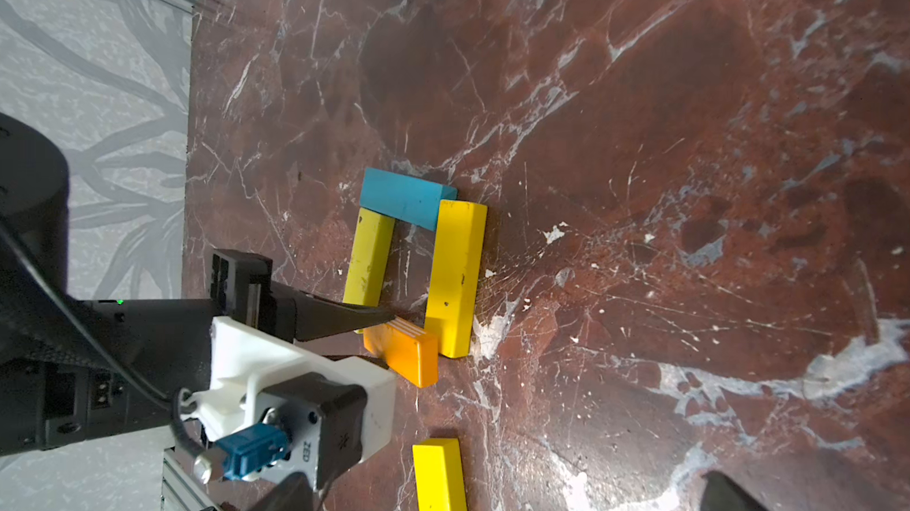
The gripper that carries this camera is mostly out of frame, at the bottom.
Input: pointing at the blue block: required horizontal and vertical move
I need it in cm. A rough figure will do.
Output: 7 cm left and 1 cm up, roughly.
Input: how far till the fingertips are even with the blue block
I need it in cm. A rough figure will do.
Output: Roughly 20 cm ahead of the tips.
